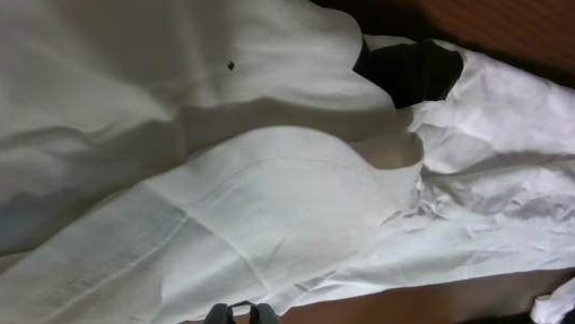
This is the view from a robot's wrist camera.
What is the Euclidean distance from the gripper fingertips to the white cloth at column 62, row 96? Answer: Straight-line range from the fingertips to the white cloth at column 62, row 96: 8.3 cm.
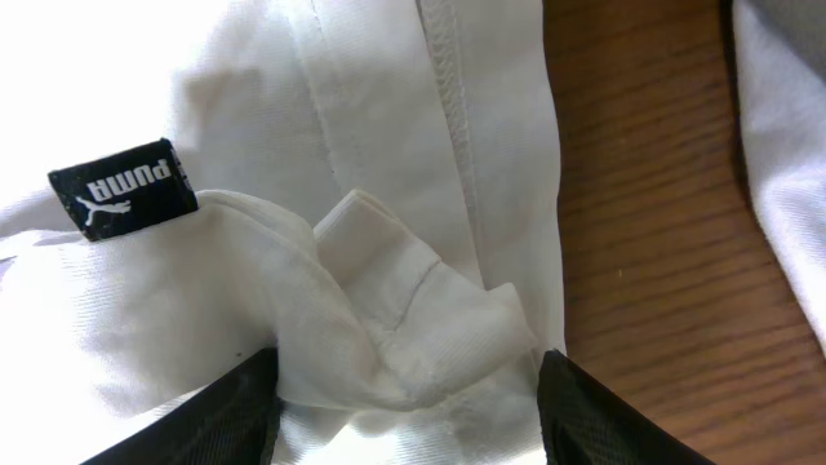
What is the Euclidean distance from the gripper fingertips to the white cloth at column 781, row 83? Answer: Straight-line range from the fingertips to the white cloth at column 781, row 83: 9.6 cm.
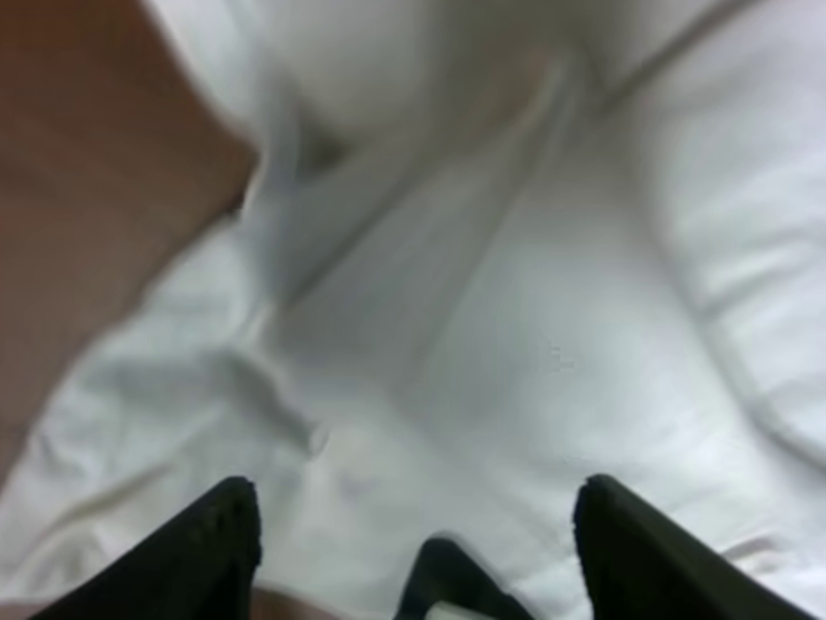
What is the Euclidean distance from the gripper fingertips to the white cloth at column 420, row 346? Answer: Straight-line range from the fingertips to the white cloth at column 420, row 346: 8.5 cm.
